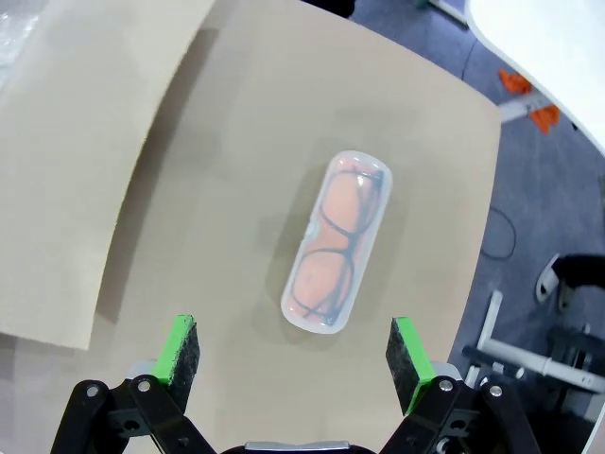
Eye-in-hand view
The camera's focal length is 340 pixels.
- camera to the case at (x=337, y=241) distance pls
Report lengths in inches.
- approximately 12.5 inches
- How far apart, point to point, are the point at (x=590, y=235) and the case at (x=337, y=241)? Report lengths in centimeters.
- approximately 224.1 centimeters
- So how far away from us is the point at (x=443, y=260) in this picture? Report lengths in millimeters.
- approximately 345 millimeters
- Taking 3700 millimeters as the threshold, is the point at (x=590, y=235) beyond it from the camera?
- no
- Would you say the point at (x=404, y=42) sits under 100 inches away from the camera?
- yes
